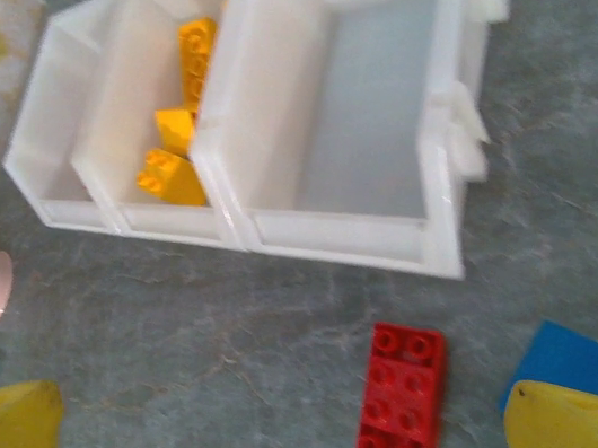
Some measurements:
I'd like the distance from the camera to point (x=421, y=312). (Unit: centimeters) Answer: Approximately 22.3 centimetres.
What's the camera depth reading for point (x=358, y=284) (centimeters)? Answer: Approximately 24.5 centimetres.
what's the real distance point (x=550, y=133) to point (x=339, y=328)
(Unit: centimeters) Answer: Approximately 14.3 centimetres.
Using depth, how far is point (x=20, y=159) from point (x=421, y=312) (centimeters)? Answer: Approximately 34.3 centimetres.
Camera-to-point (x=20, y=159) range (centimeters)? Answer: Approximately 36.4 centimetres.
